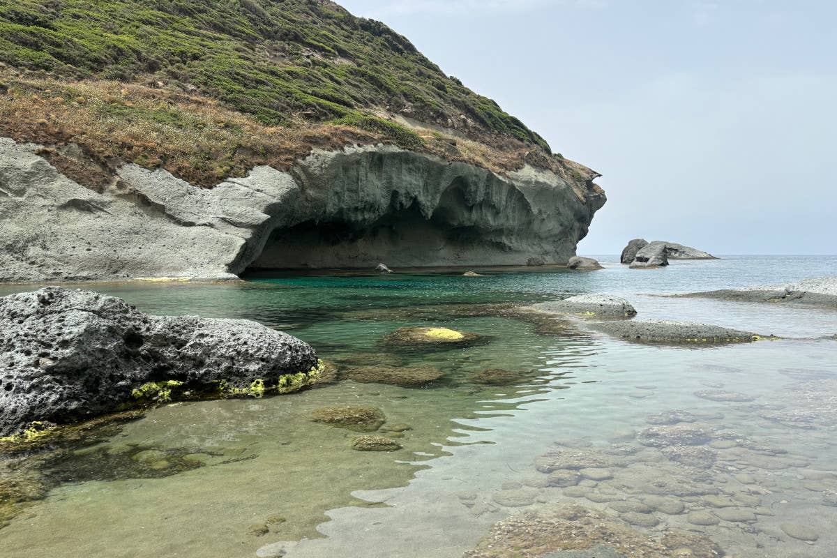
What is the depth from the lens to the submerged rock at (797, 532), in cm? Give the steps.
Opposite edges: (781, 527), (819, 537)
Actual span parallel to the image plane: about 29.6 cm
Span in pixels = sqrt((819 - 781)^2 + (537 - 527)^2) = 39 px
Focal length: about 490 px
Distance = focal length * actual span / span in pixels = 490 * 29.6 / 39 = 371.9 cm
